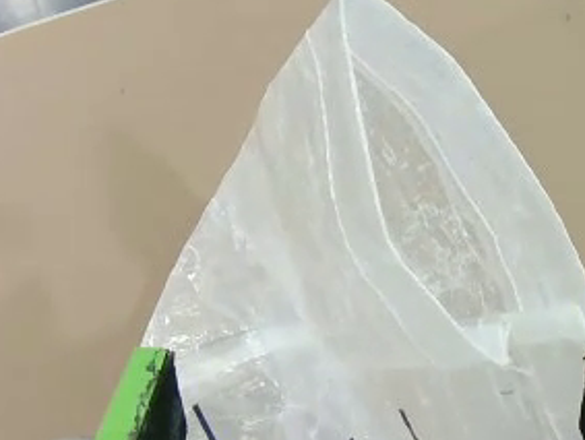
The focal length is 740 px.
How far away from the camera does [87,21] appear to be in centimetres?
39.2

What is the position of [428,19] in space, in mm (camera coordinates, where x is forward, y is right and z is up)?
(436, 81, 122)

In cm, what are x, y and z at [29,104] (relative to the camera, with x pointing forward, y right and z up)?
(37.9, -14.1, 5.9)

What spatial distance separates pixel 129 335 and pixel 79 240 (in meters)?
0.055

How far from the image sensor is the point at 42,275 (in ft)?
1.213

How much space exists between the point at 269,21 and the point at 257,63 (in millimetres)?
27

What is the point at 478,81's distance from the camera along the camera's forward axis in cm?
43.8

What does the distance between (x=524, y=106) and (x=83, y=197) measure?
0.882 ft

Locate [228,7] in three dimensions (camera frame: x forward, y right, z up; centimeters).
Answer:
(41.5, -3.9, 12.1)

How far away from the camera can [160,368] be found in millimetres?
137

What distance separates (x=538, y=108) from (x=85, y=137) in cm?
27.5

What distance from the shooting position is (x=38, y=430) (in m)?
0.358

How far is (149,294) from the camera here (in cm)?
38.3

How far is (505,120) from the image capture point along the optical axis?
442 mm

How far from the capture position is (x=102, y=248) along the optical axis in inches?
14.95

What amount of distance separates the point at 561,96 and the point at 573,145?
0.034 meters

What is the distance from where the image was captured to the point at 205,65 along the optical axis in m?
0.408
